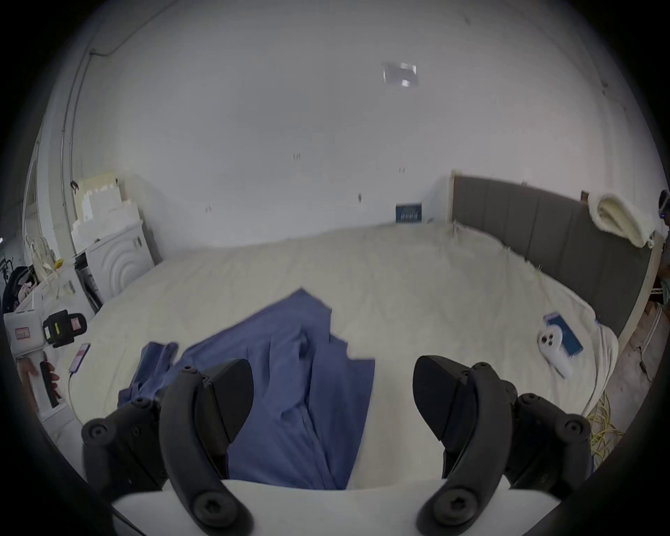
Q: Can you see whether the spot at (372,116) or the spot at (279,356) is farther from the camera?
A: spot at (372,116)
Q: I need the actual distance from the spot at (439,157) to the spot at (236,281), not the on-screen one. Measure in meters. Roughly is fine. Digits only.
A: 1.31
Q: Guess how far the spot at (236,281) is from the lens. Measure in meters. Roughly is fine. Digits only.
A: 0.69
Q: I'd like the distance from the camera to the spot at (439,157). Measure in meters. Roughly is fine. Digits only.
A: 1.01
